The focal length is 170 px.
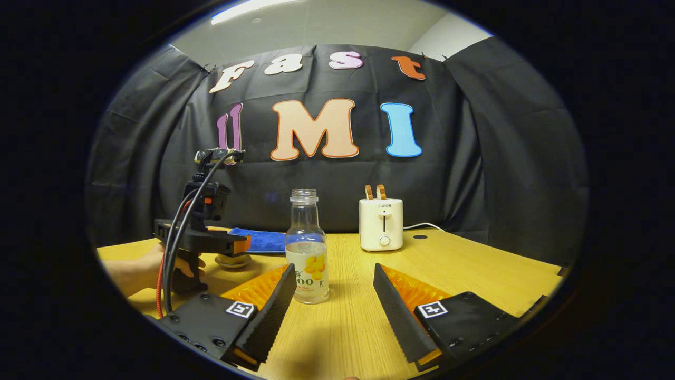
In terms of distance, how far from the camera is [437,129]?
0.656 m

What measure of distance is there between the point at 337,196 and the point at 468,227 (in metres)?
0.670

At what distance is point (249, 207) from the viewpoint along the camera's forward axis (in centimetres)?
71.6

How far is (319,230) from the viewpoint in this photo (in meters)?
0.225

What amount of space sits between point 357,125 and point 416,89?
448mm

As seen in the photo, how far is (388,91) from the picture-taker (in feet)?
2.203

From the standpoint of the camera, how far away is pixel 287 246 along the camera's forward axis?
0.212 m

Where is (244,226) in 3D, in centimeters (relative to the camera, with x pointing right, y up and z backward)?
(-46.5, -18.0, -72.8)

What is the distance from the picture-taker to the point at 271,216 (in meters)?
0.718

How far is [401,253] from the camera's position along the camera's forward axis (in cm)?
42.3

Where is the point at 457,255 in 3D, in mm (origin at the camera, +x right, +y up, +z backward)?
(319, -185, -340)

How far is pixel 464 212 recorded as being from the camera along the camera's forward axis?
2.127ft

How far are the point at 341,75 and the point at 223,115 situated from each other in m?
0.684

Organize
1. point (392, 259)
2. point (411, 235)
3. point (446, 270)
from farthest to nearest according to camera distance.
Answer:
point (411, 235), point (392, 259), point (446, 270)

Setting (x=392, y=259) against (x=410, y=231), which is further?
(x=410, y=231)

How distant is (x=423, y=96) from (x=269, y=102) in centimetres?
79.5

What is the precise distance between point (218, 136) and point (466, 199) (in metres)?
1.310

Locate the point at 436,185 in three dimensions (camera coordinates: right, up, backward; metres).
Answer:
(0.440, 0.044, -0.663)

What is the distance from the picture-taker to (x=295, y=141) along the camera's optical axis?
2.236ft

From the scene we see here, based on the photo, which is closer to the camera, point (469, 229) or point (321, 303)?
point (321, 303)

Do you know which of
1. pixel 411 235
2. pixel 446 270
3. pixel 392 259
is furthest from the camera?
pixel 411 235

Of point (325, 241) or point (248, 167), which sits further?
point (248, 167)

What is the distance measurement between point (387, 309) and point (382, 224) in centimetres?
35.9
